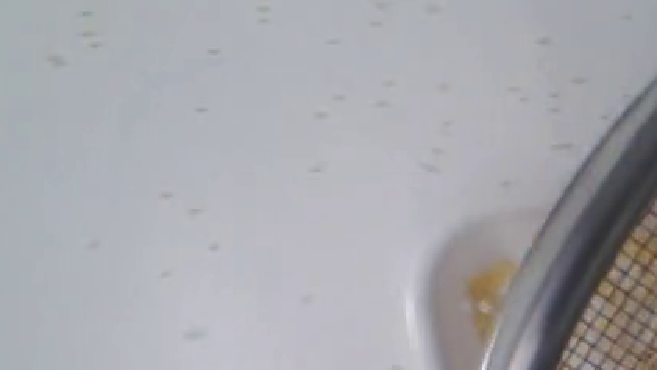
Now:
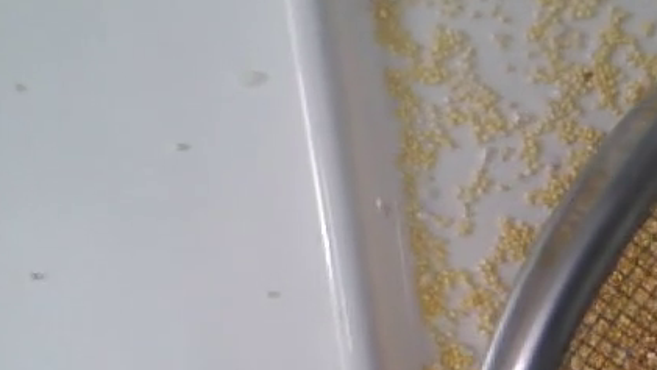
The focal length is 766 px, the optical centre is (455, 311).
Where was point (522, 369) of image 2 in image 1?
moved
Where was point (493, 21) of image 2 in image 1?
hidden
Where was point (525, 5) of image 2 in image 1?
hidden
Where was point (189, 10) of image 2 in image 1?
[329, 320]
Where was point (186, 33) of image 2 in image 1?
[327, 337]
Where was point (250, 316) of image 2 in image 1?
out of view
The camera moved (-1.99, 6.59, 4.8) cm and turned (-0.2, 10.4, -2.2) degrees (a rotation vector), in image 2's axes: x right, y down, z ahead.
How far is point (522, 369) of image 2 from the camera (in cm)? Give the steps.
Match in image 1: it moved, so can't triangulate
Depth ≈ 9.0 cm
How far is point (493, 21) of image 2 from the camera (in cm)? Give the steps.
Match in image 1: hidden, so can't triangulate
Depth ≈ 17.8 cm
